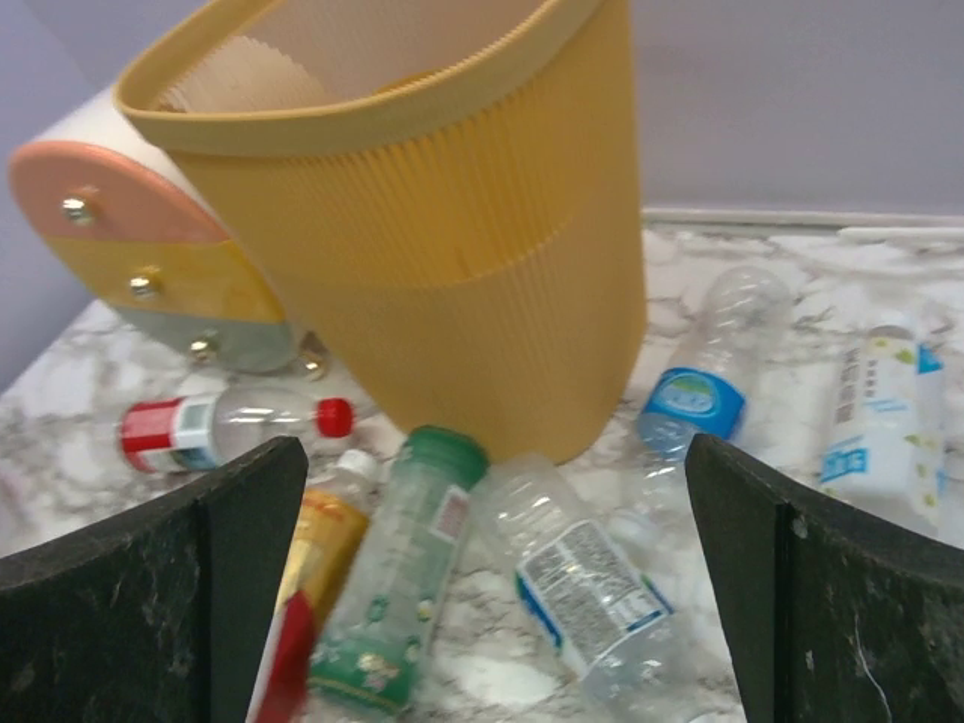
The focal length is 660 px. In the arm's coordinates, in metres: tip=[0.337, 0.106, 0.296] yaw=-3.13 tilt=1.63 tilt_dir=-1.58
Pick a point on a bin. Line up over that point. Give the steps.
Bin: at (451, 226)
Going straight down, the gripper lands: below the image
Gap right in the image ≈ -0.035 m
Gap up in the image ≈ 0.161 m
Image right, in the arm's axes = (cos(yaw), sin(yaw)) = (cos(-3.13), sin(-3.13)) = (-1.000, -0.012)
Image up, in the arm's axes = (-sin(yaw), cos(yaw)) = (0.012, -1.000)
Move = gap right · image right + gap up · image up = -0.035 · (-1.000, -0.012) + 0.161 · (0.012, -1.000) = (0.037, -0.161) m
Goal = tip + move = (0.337, 0.106) + (0.037, -0.161) = (0.374, -0.055) m
Distance to move = √(0.037² + (-0.161)²) = 0.165 m
Already lined up (within 0.02 m)? 0.165 ≥ 0.02, so no
